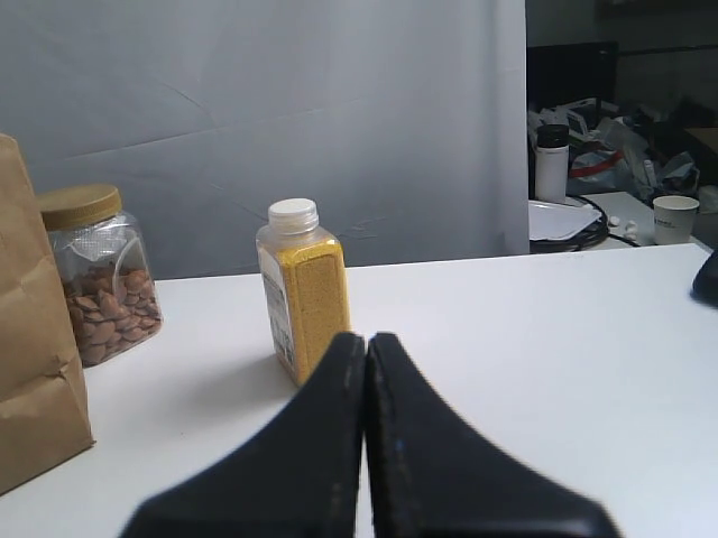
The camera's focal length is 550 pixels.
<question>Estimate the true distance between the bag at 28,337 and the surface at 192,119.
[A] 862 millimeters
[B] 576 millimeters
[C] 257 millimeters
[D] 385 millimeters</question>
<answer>B</answer>
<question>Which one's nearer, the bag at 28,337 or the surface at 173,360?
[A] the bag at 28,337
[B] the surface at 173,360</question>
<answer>A</answer>
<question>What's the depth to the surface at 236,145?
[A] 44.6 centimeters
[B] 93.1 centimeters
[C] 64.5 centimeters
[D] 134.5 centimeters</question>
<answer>B</answer>
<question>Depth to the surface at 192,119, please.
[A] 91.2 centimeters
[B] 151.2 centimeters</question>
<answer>A</answer>
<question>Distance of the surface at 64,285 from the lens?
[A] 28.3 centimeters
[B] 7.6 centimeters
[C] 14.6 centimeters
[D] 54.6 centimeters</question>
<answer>D</answer>
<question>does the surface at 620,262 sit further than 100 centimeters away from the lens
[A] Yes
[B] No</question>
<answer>B</answer>
